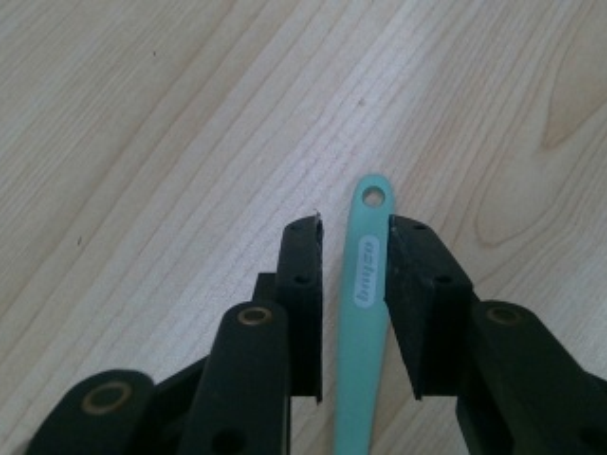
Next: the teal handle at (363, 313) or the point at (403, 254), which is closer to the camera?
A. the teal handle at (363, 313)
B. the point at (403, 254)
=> B
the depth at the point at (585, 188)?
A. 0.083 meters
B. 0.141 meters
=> B
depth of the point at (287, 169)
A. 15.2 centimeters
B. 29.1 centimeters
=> A
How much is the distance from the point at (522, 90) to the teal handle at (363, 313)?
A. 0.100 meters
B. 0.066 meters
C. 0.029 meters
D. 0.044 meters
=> A
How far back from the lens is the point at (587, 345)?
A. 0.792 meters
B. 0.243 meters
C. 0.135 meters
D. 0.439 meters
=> C
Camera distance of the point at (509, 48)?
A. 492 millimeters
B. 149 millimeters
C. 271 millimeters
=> B
